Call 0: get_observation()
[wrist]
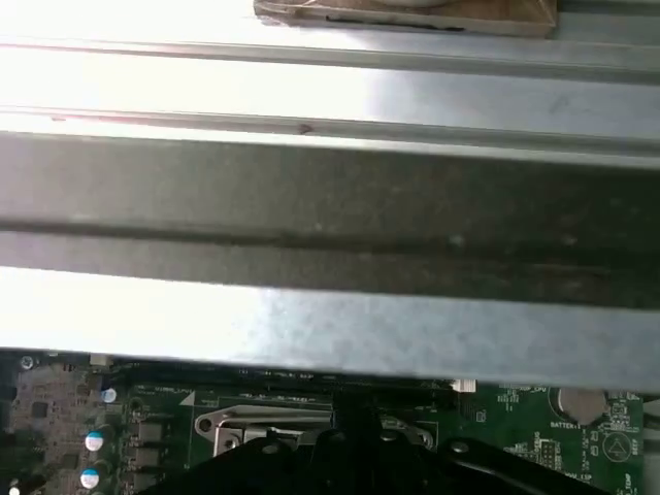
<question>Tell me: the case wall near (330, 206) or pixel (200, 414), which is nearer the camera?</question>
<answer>The closer one is the case wall near (330, 206).</answer>
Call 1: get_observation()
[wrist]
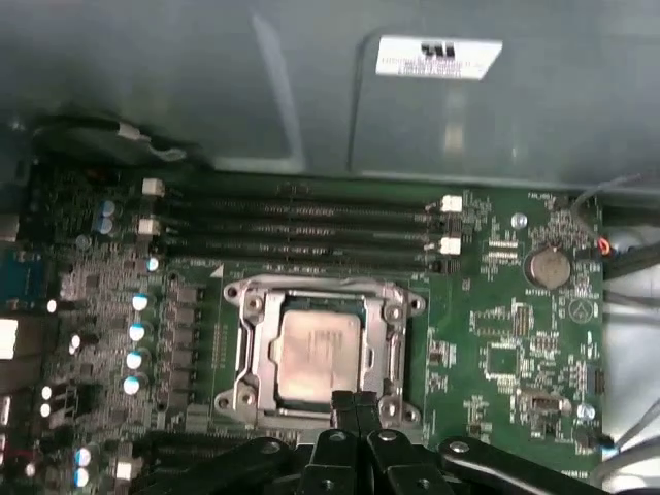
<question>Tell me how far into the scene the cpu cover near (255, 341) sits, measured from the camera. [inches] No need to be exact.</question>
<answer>The cpu cover near (255, 341) sits about 8 inches away.</answer>
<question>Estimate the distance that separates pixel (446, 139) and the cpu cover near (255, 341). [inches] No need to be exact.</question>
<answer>They're about 5 inches apart.</answer>
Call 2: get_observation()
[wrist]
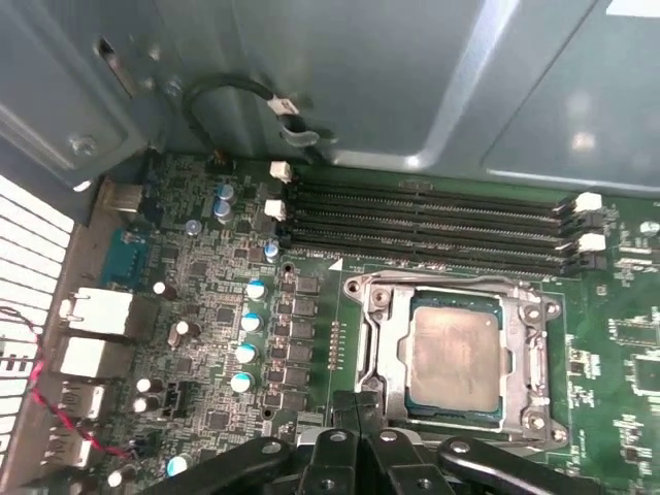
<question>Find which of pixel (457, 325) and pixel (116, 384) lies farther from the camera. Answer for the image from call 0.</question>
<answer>That's pixel (116, 384).</answer>
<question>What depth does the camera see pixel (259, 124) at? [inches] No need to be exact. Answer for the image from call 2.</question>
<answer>Roughly 7 inches.</answer>
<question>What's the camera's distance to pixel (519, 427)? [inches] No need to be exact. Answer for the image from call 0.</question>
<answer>I'd say 7 inches.</answer>
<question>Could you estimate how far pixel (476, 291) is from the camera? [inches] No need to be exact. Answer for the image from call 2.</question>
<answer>Its depth is about 8 inches.</answer>
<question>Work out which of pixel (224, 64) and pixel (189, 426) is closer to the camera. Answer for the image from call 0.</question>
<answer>The closer one is pixel (189, 426).</answer>
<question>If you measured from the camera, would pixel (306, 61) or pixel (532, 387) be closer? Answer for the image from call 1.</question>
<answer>Pixel (306, 61).</answer>
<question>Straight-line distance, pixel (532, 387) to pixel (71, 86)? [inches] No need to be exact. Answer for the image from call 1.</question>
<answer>The distance is about 9 inches.</answer>
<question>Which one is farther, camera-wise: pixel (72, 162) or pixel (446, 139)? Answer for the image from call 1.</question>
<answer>I'd go with pixel (72, 162).</answer>
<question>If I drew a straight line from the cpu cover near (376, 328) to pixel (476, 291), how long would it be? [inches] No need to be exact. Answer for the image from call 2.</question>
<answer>About 2 inches, straight-line.</answer>
